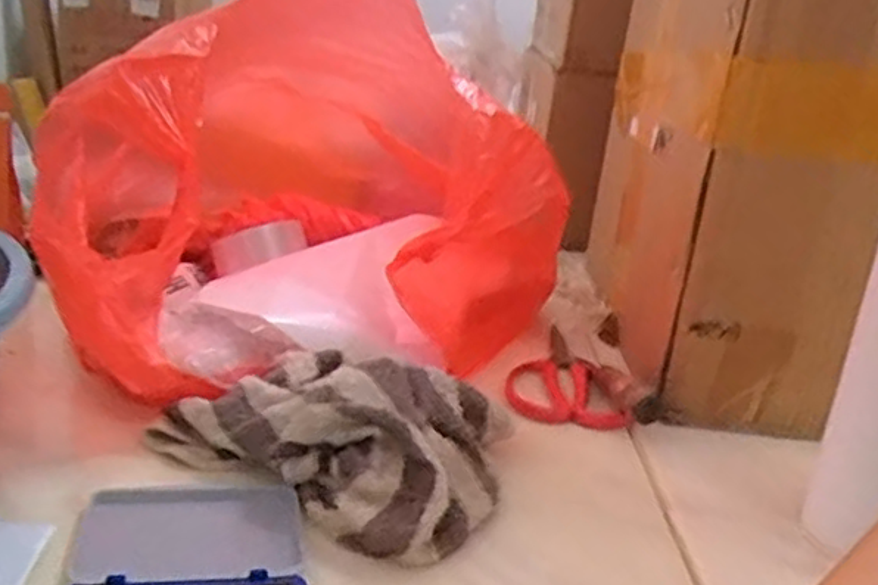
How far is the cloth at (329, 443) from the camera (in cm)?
56.1
